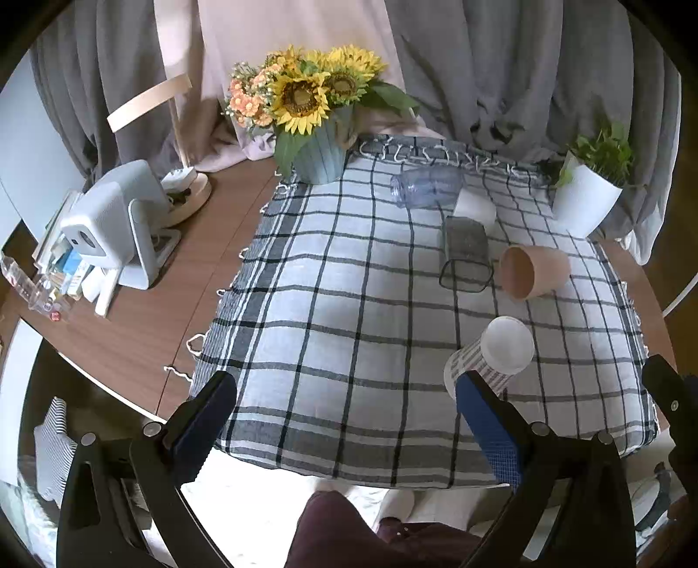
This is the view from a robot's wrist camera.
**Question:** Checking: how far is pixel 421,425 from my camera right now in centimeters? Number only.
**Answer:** 24.5

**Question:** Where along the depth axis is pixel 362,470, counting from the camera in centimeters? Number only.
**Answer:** 22.3

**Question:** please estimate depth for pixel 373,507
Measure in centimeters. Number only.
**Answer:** 74.6

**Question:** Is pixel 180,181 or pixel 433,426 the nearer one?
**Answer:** pixel 433,426

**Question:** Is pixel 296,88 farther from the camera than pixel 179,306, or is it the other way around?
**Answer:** pixel 179,306

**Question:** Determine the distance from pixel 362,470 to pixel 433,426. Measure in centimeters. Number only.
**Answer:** 8.5

